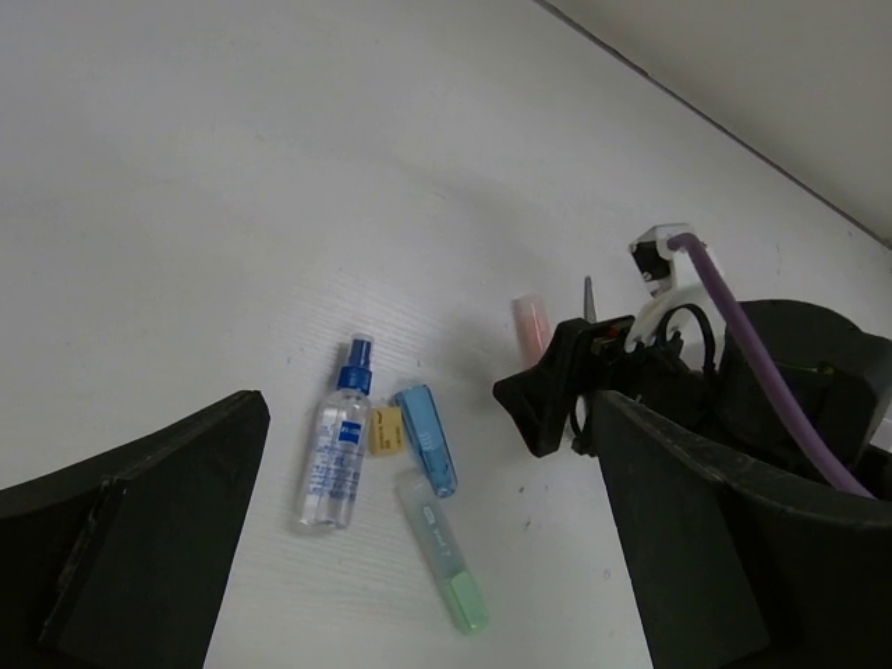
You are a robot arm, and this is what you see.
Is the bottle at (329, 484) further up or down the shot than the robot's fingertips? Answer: down
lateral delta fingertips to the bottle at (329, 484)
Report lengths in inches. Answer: left by 2.8 inches
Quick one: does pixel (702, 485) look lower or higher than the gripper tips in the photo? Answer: lower
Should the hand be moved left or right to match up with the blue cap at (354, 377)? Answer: left
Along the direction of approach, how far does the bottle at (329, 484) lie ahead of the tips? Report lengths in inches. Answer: 2.6 inches
